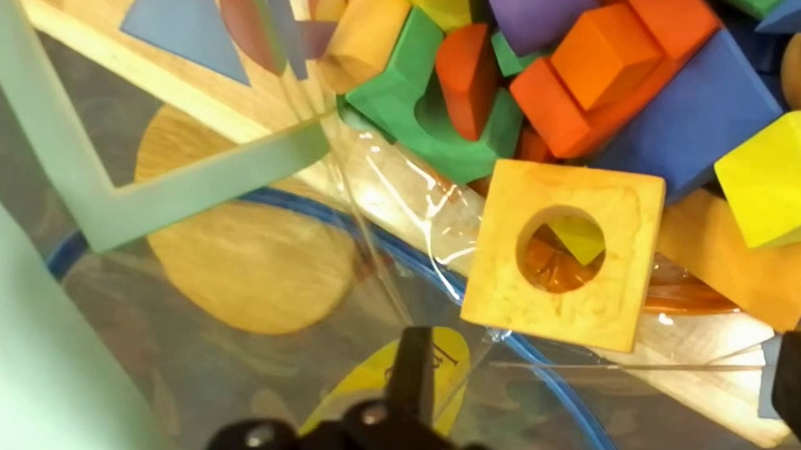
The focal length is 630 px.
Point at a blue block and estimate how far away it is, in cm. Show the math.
Location: (695, 113)
Edge pixels: (657, 96), (719, 158)
Apparent size = sqrt((719 - 657)^2 + (158 - 96)^2) = 88 px
Physical size ≈ 3.5 cm
Depth = focal length * physical size / apparent size = 630 * 3.5 / 88 = 25.1 cm
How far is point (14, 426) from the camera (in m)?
0.151
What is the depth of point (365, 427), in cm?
10.9
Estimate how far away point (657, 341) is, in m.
0.333
